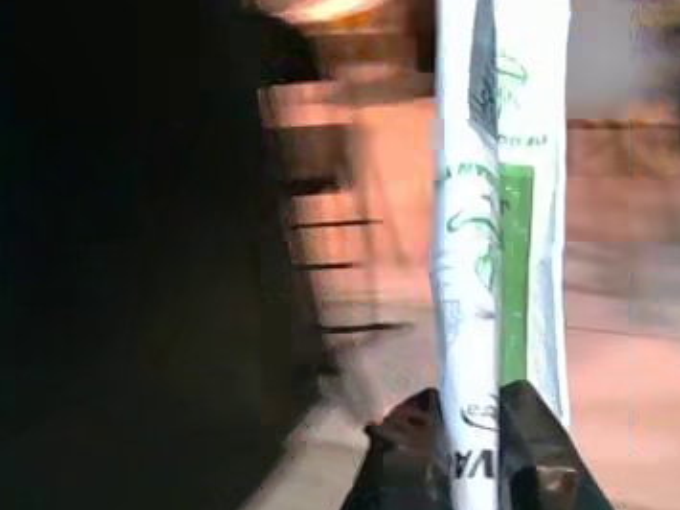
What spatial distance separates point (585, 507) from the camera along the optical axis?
0.072 m

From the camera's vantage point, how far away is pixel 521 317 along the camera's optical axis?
0.148 m

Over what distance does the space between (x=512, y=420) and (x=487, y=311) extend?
0.045ft

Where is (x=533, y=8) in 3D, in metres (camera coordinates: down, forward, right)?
(-0.051, 0.166, 0.041)

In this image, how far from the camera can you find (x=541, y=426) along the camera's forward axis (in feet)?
0.286

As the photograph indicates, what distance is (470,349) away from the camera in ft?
0.286

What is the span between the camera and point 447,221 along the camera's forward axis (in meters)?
0.095

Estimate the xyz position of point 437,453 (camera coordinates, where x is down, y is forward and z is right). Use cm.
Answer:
(2.1, 8.2, 1.1)

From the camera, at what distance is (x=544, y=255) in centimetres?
16.2

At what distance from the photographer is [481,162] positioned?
0.094m

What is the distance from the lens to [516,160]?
14.9 centimetres

